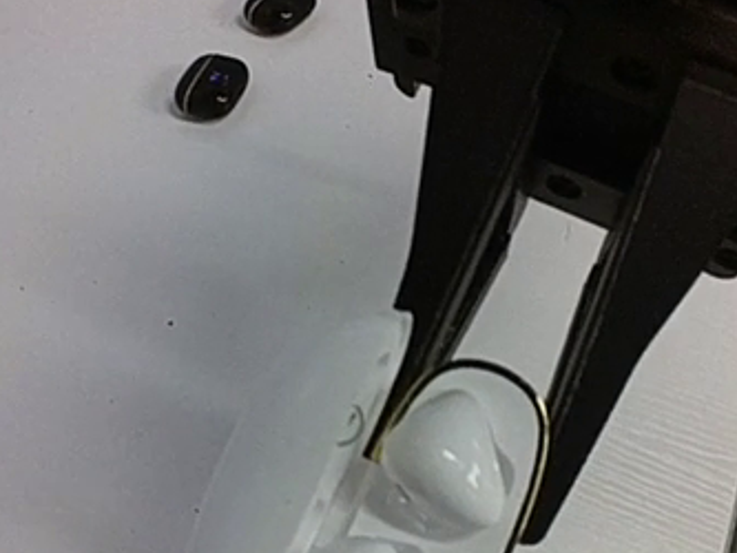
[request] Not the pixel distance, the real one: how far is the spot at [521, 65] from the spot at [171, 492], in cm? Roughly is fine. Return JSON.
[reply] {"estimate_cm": 33}
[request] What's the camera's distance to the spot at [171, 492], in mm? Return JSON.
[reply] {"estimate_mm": 381}
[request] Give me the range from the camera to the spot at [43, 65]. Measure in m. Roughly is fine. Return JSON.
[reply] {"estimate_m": 0.55}
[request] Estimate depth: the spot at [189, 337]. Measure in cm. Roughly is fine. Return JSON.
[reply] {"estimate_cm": 43}
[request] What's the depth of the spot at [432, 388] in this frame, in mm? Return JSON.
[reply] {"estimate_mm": 104}
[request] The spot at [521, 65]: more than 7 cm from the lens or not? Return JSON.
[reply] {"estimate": true}
